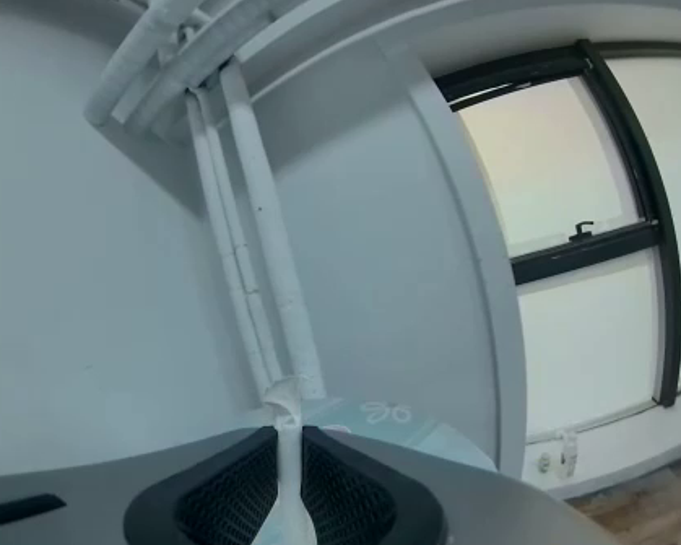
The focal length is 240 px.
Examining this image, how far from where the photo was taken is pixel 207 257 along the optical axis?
3.436 feet

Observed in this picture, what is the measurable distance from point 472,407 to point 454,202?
2.195 feet

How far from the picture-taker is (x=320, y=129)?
0.874 meters

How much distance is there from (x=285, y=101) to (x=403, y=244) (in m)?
0.749

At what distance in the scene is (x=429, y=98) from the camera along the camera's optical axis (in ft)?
2.444

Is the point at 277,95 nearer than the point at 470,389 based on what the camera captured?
No

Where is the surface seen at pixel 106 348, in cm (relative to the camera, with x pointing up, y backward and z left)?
(-21.7, -51.4, 70.4)

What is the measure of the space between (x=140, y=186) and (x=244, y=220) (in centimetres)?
52.4

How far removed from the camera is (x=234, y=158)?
0.809 meters

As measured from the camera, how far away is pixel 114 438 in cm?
43.0

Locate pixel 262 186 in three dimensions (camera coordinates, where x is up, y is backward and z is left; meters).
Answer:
(0.270, -0.720, 0.231)

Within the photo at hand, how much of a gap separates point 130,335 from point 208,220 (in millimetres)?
671

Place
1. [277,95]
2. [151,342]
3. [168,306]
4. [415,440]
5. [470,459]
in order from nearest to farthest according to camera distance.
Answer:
[470,459]
[415,440]
[151,342]
[168,306]
[277,95]

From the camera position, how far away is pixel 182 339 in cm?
79.7

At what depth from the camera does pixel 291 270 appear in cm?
71.7

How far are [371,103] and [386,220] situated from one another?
426 mm

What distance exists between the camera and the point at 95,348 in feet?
1.576

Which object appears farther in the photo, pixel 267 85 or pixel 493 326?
pixel 267 85

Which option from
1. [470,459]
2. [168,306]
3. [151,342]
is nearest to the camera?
[470,459]

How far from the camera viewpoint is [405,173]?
796mm

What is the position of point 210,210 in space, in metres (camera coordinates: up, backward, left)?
(0.228, -0.776, 0.442)

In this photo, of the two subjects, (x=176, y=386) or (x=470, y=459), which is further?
(x=176, y=386)

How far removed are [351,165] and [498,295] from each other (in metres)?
0.625
